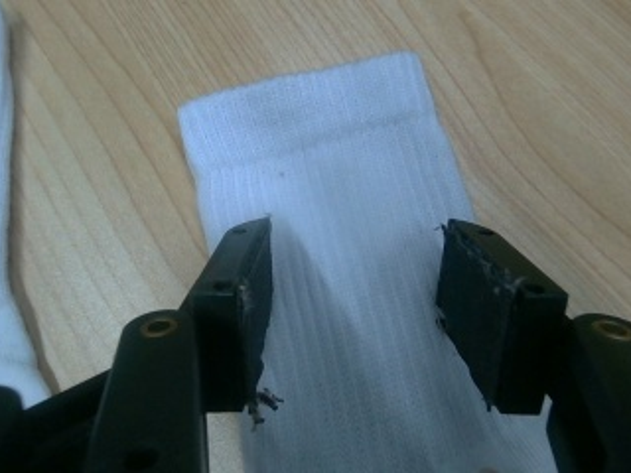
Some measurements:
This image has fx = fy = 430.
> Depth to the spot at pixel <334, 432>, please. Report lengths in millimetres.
The z-distance from the camera to the spot at pixel <334, 432> is 91 millimetres.
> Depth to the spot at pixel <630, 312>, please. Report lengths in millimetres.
The z-distance from the camera to the spot at pixel <630, 312> is 110 millimetres.
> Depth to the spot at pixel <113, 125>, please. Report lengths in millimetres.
The z-distance from the camera to the spot at pixel <113, 125> is 127 millimetres.
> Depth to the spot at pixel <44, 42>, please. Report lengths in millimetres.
The z-distance from the camera to the spot at pixel <44, 42> is 136 millimetres.
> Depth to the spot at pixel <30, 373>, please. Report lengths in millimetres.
The z-distance from the camera to the spot at pixel <30, 373> is 105 millimetres.
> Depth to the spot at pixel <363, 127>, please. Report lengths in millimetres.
The z-distance from the camera to the spot at pixel <363, 127> is 125 millimetres.
